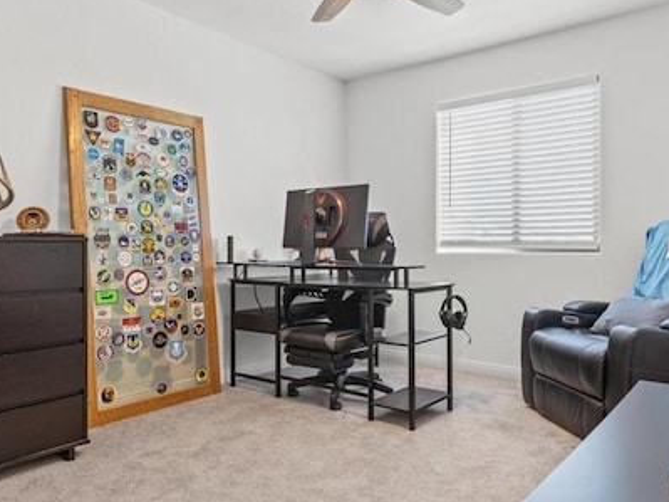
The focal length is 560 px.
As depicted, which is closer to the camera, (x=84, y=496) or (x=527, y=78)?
(x=84, y=496)

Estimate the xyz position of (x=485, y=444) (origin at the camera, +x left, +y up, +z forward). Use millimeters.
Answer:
(-762, -965, 2736)

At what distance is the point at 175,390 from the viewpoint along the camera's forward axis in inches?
147

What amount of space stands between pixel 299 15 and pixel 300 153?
1271 millimetres

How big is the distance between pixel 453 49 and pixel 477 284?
184 cm

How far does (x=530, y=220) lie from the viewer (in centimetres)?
403

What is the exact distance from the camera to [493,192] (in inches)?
167

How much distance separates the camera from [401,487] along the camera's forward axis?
229cm

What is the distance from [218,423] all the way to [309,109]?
9.13 ft

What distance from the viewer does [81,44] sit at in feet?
11.3

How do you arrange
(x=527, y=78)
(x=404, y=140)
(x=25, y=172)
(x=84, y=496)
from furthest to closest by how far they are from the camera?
(x=404, y=140) > (x=527, y=78) > (x=25, y=172) > (x=84, y=496)

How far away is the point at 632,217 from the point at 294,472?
8.73 feet

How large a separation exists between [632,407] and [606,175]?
2624 millimetres

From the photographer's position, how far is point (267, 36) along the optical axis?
165 inches

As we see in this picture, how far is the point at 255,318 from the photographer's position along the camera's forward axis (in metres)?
3.90

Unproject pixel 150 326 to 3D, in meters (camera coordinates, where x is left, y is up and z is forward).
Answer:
(1.14, -0.47, 3.65)

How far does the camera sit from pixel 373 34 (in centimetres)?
400

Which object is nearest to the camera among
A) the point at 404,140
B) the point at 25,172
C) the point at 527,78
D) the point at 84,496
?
the point at 84,496

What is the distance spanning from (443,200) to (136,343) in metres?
2.52

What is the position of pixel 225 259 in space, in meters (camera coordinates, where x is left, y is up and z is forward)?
(0.78, -0.06, 4.18)

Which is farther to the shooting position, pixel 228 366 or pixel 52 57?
pixel 228 366

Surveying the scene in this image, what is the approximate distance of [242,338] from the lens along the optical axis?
4.36 metres

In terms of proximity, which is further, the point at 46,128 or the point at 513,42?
the point at 513,42
